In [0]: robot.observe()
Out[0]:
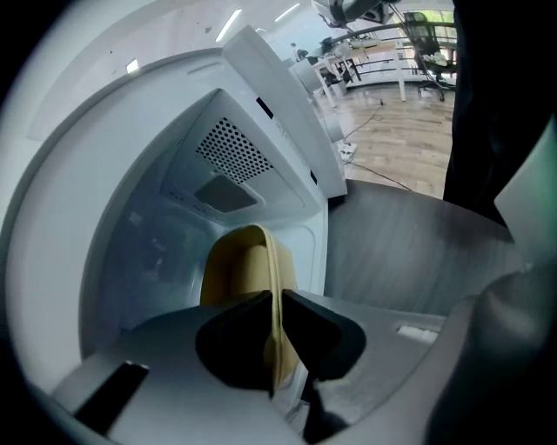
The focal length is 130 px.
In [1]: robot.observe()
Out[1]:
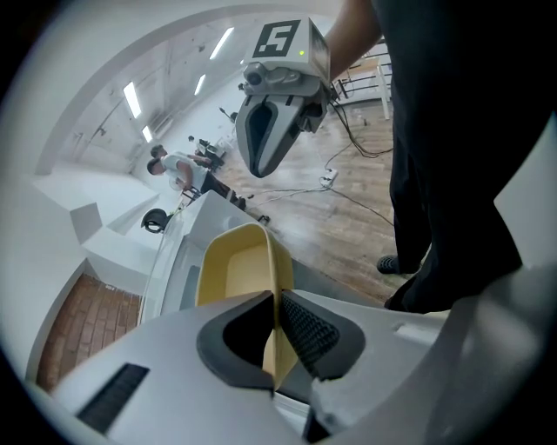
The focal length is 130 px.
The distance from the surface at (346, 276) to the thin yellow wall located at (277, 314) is 99.4 centimetres.
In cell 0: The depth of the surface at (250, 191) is 16.6 centimetres.
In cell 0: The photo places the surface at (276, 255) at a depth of 12.6 centimetres.
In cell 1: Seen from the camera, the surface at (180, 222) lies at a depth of 27.4 centimetres.
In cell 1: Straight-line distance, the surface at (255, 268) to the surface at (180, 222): 23.9 centimetres.
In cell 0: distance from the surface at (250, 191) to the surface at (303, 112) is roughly 10.9 centimetres
